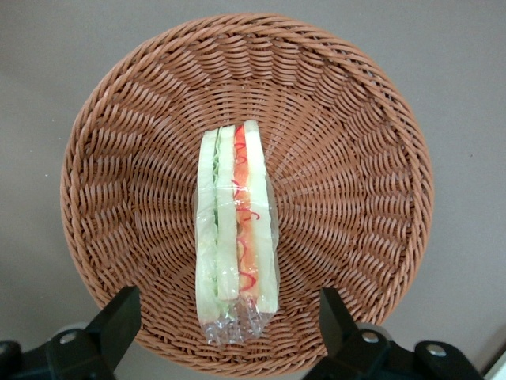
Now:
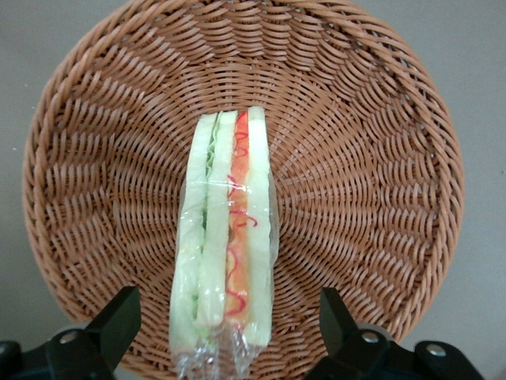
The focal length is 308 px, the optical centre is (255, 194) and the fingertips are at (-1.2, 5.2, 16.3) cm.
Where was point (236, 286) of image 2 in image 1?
[246, 268]
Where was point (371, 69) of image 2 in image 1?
[344, 80]
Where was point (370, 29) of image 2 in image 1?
[338, 49]
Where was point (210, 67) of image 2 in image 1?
[208, 90]
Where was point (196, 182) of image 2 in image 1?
[206, 188]
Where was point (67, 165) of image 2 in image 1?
[95, 185]
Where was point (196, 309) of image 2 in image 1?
[216, 288]
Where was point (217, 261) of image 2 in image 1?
[229, 249]
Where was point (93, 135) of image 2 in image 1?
[114, 157]
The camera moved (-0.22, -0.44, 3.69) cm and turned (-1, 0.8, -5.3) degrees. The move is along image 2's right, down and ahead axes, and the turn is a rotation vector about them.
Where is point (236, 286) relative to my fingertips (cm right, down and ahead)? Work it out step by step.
Same point in image 1: (246, 268)
Lens distortion: small
Without the rotation = (246, 268) rotated by (1, -0.8, 5.3) degrees = (235, 261)
Disparity in y = 261 − 286 = -25 px
Pixels from centre = 261 − 194 = 67 px
Depth = (focal length × move down − pixels from centre × move ahead) / disparity = (308 × (-0.44) − 67 × 3.69) / (-25) = (-135.52 − 247.23) / (-25) = -382.75 / (-25) = 15.3 cm
Right of the camera = (x − centre x) × depth / focal length = (236 − 255) × 15.3 / 308 = -0.9 cm
Down from the camera = (y − centre y) × depth / focal length = (286 − 194) × 15.3 / 308 = 4.6 cm
Offset = (right, down, depth) − fingertips = (-0.9, 4.6, 15.3) − (-1.2, 5.2, 16.3) = (0.3, -0.6, -1.0) cm
Between the fingers? yes
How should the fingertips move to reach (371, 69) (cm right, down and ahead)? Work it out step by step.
Same point in image 1: (344, 80)
Lens distortion: small
Without the rotation = (344, 80) rotated by (1, -0.8, 5.3) degrees = (350, 83)
Disparity in x = 350 − 371 = -21 px
Pixels from centre = 350 − 255 = 95 px
Depth = (focal length × move right − pixels from centre × move ahead) / disparity = (308 × (-0.22) − 95 × 3.69) / (-21) = (-67.76 − 350.55) / (-21) = -418.31 / (-21) = 19.9 cm
Right of the camera ≈ 7.7 cm
Down from the camera ≈ -8.2 cm
Offset = (right, down, depth) − fingertips = (7.7, -8.2, 19.9) − (-1.2, 5.2, 16.3) = (8.9, -13.4, 3.6) cm
Between the fingers? no
